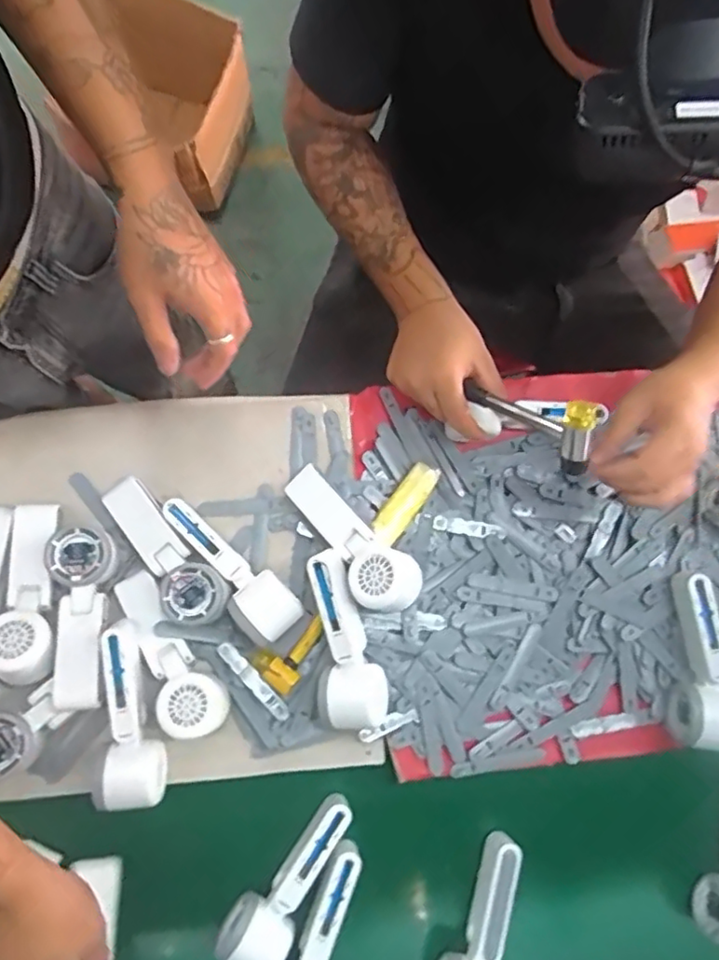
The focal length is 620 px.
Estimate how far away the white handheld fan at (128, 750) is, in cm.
57.1
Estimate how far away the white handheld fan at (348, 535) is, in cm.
61.4
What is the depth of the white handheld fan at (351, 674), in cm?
59.0
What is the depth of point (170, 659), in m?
0.561
